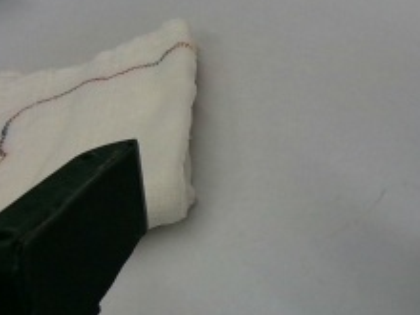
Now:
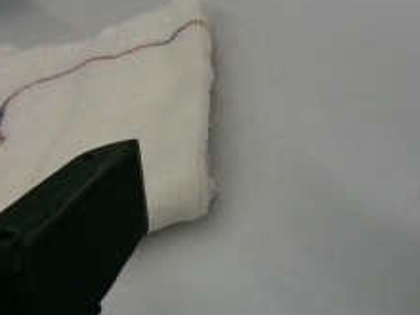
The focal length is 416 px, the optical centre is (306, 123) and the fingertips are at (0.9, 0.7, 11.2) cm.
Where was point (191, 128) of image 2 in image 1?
[173, 140]
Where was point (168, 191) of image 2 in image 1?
[149, 196]
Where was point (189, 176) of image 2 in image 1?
[169, 182]
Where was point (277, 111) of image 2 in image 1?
[255, 123]
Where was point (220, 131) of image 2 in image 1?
[201, 142]
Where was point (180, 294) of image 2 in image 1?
[159, 292]
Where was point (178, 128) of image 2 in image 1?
[161, 140]
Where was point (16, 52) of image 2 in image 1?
[19, 77]
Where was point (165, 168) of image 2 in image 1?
[146, 176]
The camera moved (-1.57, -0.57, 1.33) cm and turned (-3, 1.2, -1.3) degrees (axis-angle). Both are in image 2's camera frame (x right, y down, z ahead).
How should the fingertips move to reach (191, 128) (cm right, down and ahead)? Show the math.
Match in image 1: (173, 140)
Lens distortion: small
With the camera's turn undone = (173, 140) rotated by (3, -1.2, 1.3) degrees = (163, 115)
Disparity in x = 163 - 191 = -28 px
Pixels from centre = 163 - 306 = -143 px
Depth = (focal length * move right - pixels from centre * move ahead) / disparity = (416 * (-1.57) - (-143) * 1.33) / (-28) = (-653.12 - (-190.19)) / (-28) = -462.93 / (-28) = 16.5 cm
Right of the camera = (x - centre x) * depth / focal length = (191 - 306) * 16.5 / 416 = -4.6 cm
Down from the camera = (y - centre y) * depth / focal length = (128 - 123) * 16.5 / 416 = 0.2 cm
Offset = (right, down, depth) - fingertips = (-4.6, 0.2, 16.5) - (0.9, 0.7, 11.2) = (-5.5, -0.5, 5.3) cm
Would closing now pinch that exact spot? no
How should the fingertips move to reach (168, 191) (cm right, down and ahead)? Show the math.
Match in image 1: (149, 196)
Lens distortion: small
With the camera's turn undone = (149, 196) rotated by (3, -1.2, 1.3) degrees = (139, 171)
Disparity in x = 139 - 168 = -29 px
Pixels from centre = 139 - 306 = -167 px
Depth = (focal length * move right - pixels from centre * move ahead) / disparity = (416 * (-1.57) - (-167) * 1.33) / (-29) = (-653.12 - (-222.11)) / (-29) = -431.01 / (-29) = 14.9 cm
Right of the camera = (x - centre x) * depth / focal length = (168 - 306) * 14.9 / 416 = -4.9 cm
Down from the camera = (y - centre y) * depth / focal length = (191 - 123) * 14.9 / 416 = 2.4 cm
Offset = (right, down, depth) - fingertips = (-4.9, 2.4, 14.9) - (0.9, 0.7, 11.2) = (-5.8, 1.7, 3.7) cm
Would closing now pinch that exact spot? no
